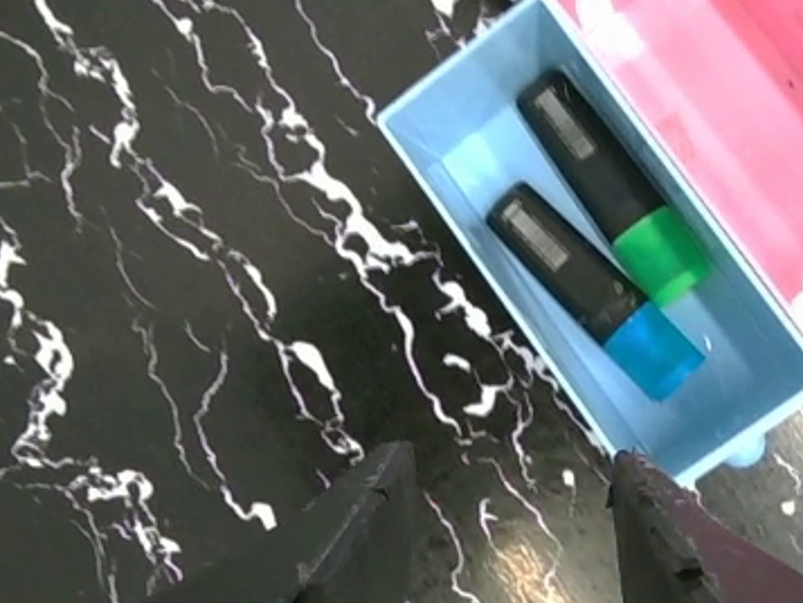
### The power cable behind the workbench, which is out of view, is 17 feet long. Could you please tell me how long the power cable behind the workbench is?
17 feet

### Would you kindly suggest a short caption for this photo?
Two highlighters in a blue box

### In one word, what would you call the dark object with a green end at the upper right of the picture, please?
Highlighter

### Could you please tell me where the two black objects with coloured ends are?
They are lying side by side inside the light blue container.

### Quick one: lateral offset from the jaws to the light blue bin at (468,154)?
Maybe 24 millimetres left.

